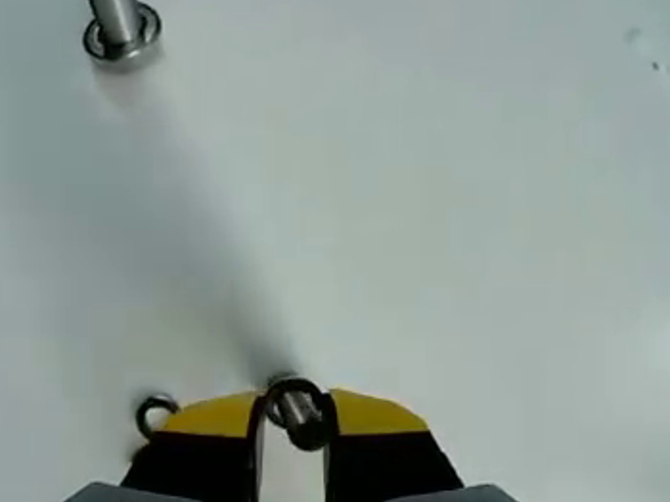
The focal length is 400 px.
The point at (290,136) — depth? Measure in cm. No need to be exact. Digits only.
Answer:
17
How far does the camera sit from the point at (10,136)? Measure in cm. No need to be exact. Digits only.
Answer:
14
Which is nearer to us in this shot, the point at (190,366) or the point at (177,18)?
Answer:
point at (190,366)
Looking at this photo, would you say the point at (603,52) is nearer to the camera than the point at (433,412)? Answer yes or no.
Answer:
No.
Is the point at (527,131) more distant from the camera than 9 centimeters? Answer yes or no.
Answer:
Yes.
